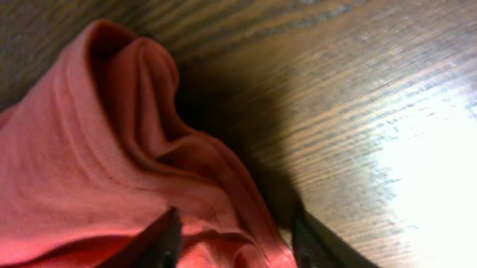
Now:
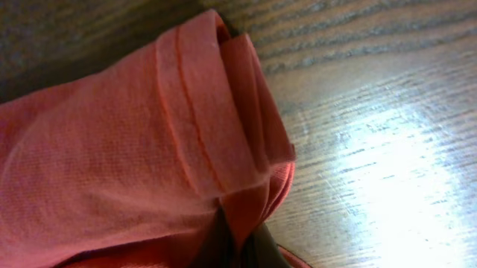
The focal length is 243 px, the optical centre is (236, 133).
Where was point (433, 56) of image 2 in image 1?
[339, 26]
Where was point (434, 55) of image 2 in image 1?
[340, 25]
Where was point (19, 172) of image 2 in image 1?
out of view
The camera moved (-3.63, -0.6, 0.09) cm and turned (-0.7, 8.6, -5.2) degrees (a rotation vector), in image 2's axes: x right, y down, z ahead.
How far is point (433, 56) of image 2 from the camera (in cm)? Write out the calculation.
Same point in image 1: (339, 26)
Lens distortion: small
With the camera's turn undone = (339, 26) rotated by (0.7, -8.6, 5.2) degrees = (307, 36)
Disparity in x = 307 - 433 = -126 px
Pixels from centre = 307 - 236 = 71 px
Depth = (focal length · move right - pixels from centre · move ahead) / disparity = (243 · (-3.63) - 71 · 0.09) / (-126) = (-882.09 - 6.39) / (-126) = -888.48 / (-126) = 7.1 cm
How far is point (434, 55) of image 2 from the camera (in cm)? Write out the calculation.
Same point in image 1: (340, 25)
Lens distortion: small
With the camera's turn undone = (340, 25) rotated by (0.7, -8.6, 5.2) degrees = (308, 35)
Disparity in x = 308 - 434 = -126 px
Pixels from centre = 308 - 236 = 72 px
Depth = (focal length · move right - pixels from centre · move ahead) / disparity = (243 · (-3.63) - 72 · 0.09) / (-126) = (-882.09 - 6.48) / (-126) = -888.57 / (-126) = 7.1 cm
